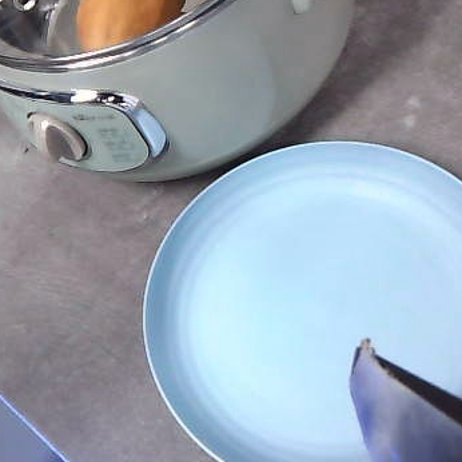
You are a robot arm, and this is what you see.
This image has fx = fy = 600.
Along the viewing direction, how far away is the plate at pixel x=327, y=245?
36.1 cm
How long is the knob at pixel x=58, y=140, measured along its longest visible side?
3.9 cm
